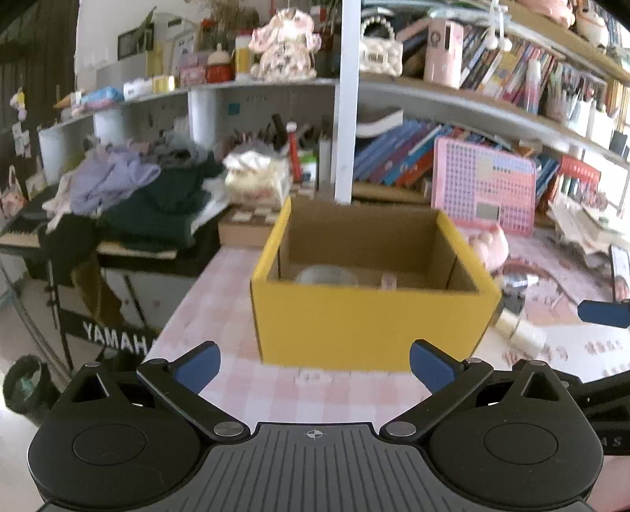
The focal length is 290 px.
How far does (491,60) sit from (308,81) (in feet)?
1.616

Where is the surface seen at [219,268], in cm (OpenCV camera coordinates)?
(-16.1, -0.6, 47.5)

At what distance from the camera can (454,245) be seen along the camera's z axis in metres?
0.359

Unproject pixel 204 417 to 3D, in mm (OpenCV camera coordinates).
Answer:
(-27, 36, 62)

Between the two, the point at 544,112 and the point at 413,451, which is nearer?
the point at 413,451

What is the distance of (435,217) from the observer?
42.4 cm

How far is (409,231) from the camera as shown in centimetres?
44.0

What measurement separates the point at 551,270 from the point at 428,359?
64.4cm

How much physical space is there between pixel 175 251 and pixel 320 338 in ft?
1.116

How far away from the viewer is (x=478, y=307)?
0.829 ft

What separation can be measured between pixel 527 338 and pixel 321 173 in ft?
2.032

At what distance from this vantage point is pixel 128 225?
47.1 centimetres

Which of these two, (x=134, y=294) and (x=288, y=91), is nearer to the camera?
(x=288, y=91)

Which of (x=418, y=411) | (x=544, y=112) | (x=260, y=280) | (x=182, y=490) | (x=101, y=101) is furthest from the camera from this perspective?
(x=101, y=101)

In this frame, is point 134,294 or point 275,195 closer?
point 275,195

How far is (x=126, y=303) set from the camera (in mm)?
1092

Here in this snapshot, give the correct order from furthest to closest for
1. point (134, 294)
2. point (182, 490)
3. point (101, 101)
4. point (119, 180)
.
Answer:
point (134, 294) → point (101, 101) → point (119, 180) → point (182, 490)

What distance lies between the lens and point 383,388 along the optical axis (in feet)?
0.972

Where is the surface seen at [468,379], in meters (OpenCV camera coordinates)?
(0.049, 0.035, 0.081)

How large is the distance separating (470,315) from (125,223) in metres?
0.576

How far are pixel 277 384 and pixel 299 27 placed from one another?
2.230ft

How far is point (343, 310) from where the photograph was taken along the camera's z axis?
26.2 cm

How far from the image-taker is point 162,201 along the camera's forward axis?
514 millimetres
